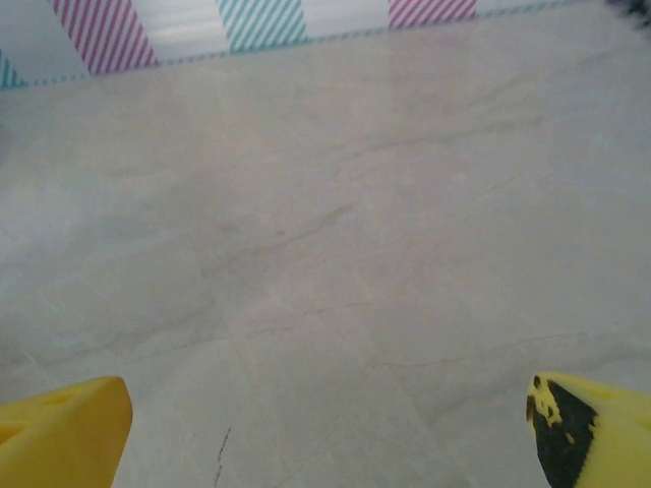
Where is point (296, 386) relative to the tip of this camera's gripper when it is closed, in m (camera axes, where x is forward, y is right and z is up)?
(0.080, -0.012, -0.026)

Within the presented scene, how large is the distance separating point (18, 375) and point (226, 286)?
0.362ft

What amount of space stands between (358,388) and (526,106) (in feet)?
0.766

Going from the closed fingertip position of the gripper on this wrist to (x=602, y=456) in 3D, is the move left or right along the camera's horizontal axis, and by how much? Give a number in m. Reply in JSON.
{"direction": "right", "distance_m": 0.048}

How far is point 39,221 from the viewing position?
278 millimetres

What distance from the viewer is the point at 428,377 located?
6.56 inches

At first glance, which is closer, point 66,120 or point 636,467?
point 636,467

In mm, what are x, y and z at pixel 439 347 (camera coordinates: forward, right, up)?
(175, 52, -45)

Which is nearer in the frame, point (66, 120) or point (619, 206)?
point (619, 206)

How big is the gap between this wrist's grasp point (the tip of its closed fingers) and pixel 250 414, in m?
0.089

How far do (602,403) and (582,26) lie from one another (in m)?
0.387

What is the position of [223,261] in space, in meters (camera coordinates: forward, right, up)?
(0.227, -0.055, -0.009)

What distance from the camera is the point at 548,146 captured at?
24.9 centimetres

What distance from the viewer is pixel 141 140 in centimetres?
32.9

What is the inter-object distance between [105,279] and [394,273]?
0.166 metres

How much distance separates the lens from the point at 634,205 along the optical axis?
8.21 inches

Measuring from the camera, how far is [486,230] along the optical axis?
21.3 centimetres

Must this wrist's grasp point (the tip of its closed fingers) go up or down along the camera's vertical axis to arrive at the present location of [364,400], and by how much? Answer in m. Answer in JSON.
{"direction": "down", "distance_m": 0.029}

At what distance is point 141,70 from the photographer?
0.425 metres

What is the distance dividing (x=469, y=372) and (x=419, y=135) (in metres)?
0.170

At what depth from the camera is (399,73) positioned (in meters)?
0.337

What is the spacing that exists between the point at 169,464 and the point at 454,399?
118mm

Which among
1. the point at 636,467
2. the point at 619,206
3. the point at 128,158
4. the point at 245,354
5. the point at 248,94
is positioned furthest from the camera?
the point at 248,94

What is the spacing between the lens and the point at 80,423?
0.077m

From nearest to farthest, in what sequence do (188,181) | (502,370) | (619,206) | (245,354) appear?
(502,370) → (245,354) → (619,206) → (188,181)

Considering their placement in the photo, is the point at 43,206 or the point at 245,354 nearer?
the point at 245,354

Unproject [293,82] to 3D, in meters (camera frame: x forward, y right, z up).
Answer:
(0.355, -0.024, 0.145)
